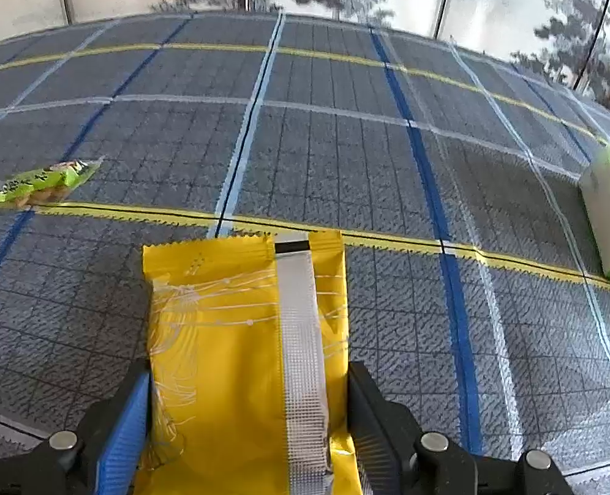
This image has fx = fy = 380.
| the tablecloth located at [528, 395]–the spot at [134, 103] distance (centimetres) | 28.1 |
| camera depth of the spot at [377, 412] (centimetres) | 8.7 |
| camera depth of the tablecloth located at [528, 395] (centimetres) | 12.8 |
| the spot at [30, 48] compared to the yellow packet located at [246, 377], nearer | yellow packet located at [246, 377] |
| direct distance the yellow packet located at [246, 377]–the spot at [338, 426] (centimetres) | 3.1 |
